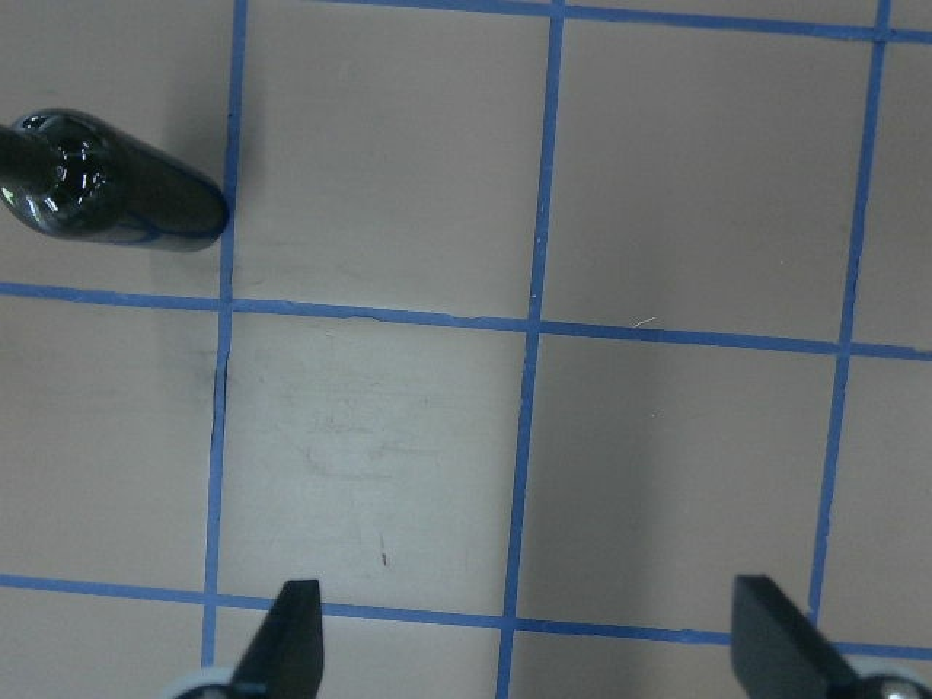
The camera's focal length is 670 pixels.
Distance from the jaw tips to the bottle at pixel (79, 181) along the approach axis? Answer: 8.1 in
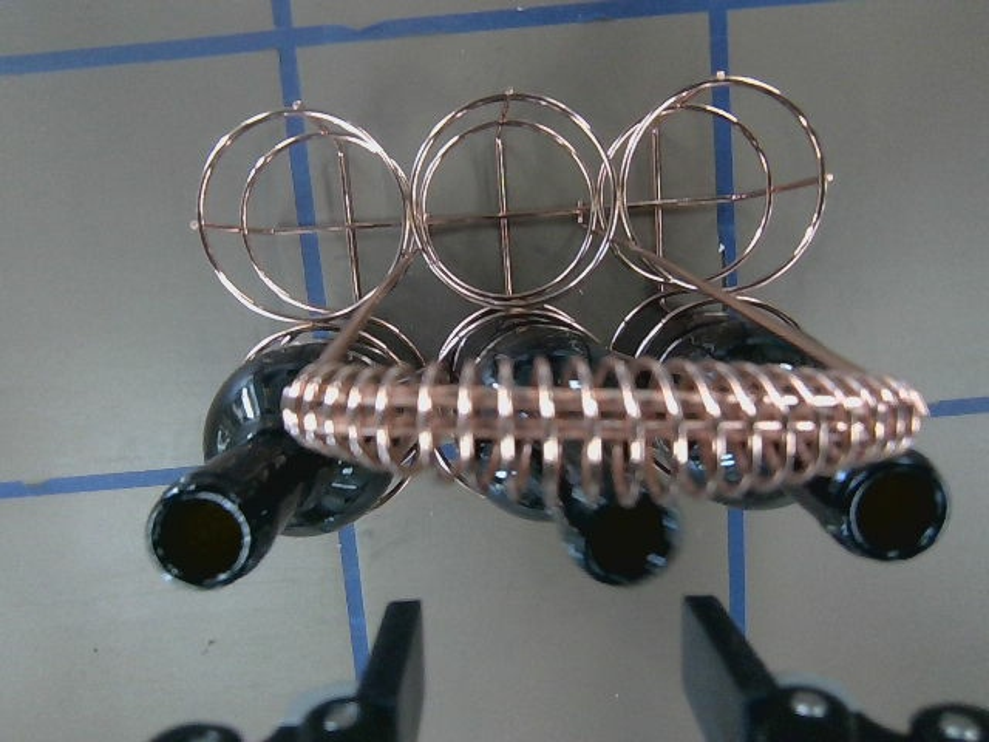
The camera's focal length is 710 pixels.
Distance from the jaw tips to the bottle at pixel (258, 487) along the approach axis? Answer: 0.7 in
